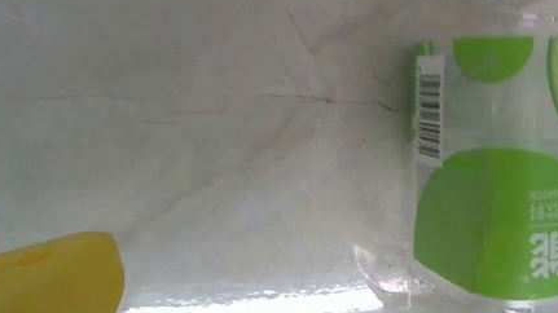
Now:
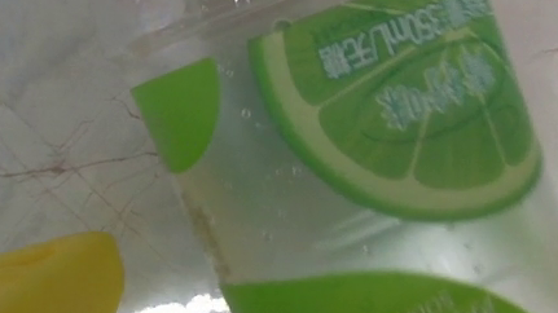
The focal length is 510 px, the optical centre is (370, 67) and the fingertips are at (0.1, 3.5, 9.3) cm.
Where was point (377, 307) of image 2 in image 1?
[556, 180]
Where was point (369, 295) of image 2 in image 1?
[555, 172]
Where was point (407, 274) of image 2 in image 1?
out of view
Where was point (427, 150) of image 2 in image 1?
out of view
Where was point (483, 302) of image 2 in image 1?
out of view
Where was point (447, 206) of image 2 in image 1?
out of view
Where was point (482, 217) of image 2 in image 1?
out of view
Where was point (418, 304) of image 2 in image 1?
out of view
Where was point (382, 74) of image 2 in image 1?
out of view
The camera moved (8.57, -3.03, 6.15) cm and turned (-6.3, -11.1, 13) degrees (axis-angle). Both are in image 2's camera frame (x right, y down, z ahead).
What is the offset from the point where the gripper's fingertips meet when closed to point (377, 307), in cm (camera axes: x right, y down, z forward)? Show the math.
Same point in image 1: (556, 180)
Lens distortion: small
With the camera's turn undone = (556, 180) rotated by (6.3, 11.1, -13) degrees = (690, 71)
Disparity in x = 690 − 377 = 313 px
Pixels from centre = 690 − 370 = 320 px
Depth = (focal length × move right − pixels from centre × move ahead) / disparity = (510 × 8.57 − 320 × 6.15) / 313 = (4370.7 − 1968) / 313 = 2402.7 / 313 = 7.7 cm
Right of the camera = (x − centre x) × depth / focal length = (377 − 370) × 7.7 / 510 = 0.1 cm
Down from the camera = (y − centre y) × depth / focal length = (307 − 67) × 7.7 / 510 = 3.6 cm
From the fingertips = (right, down, depth) − fingertips = (0.1, 3.6, 7.7) − (0.1, 3.5, 9.3) = (0.0, 0.1, -1.6) cm
Between the fingers? yes
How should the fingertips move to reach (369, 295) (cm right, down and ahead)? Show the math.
Same point in image 1: (555, 172)
Lens distortion: small
With the camera's turn undone = (555, 172) rotated by (6.3, 11.1, -13) degrees = (688, 63)
Disparity in x = 688 − 369 = 319 px
Pixels from centre = 688 − 370 = 318 px
Depth = (focal length × move right − pixels from centre × move ahead) / disparity = (510 × 8.57 − 318 × 6.15) / 319 = (4370.7 − 1955.7) / 319 = 2415 / 319 = 7.6 cm
Right of the camera = (x − centre x) × depth / focal length = (369 − 370) × 7.6 / 510 = 0.0 cm
Down from the camera = (y − centre y) × depth / focal length = (295 − 67) × 7.6 / 510 = 3.4 cm
From the fingertips = (right, down, depth) − fingertips = (0.0, 3.4, 7.6) − (0.1, 3.5, 9.3) = (-0.1, -0.1, -1.7) cm
Between the fingers? yes
